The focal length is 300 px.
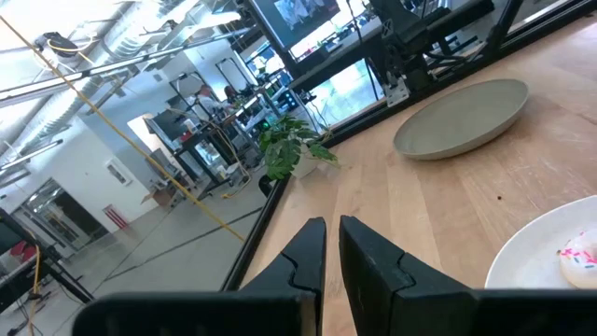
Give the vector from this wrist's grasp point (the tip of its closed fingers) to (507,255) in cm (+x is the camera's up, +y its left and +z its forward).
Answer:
(-4.7, -15.1, 12.4)

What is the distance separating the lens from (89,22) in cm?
328.6

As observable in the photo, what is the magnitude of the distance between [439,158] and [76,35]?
164.78 inches

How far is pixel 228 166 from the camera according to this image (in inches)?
149.58

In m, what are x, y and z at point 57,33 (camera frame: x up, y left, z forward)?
(1.427, 2.521, 3.094)

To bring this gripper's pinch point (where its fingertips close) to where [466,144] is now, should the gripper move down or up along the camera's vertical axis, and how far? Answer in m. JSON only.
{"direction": "up", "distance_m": 0.053}

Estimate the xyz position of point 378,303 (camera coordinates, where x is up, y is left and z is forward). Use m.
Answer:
(-0.030, -0.017, 0.067)

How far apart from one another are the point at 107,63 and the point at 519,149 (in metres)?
4.446

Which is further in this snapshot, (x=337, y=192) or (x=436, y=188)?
(x=337, y=192)

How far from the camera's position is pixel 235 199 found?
335.5 cm

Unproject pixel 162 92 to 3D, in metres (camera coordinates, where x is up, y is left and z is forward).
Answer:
(1.077, 1.903, 4.143)

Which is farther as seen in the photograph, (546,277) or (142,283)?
(142,283)

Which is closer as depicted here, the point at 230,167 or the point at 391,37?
the point at 391,37

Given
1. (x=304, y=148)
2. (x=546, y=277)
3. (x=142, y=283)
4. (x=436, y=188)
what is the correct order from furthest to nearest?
(x=142, y=283) > (x=304, y=148) > (x=436, y=188) > (x=546, y=277)

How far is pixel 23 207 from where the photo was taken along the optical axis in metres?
3.872

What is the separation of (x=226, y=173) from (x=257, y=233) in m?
3.374

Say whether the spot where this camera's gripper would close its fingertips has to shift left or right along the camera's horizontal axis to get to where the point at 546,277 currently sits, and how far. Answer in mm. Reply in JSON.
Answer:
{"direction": "right", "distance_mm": 166}

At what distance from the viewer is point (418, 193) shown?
1.255 ft

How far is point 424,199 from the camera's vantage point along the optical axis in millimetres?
365

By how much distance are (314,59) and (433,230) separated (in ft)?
3.009

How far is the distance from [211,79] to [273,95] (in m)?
1.065

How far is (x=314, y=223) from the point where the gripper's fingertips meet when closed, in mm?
14

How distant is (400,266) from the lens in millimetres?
66

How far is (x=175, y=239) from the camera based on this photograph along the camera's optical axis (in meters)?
3.147

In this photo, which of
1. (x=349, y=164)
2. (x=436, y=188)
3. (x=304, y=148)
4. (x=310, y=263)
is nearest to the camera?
(x=310, y=263)

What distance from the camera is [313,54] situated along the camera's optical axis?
1090mm

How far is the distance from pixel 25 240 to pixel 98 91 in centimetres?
268.9
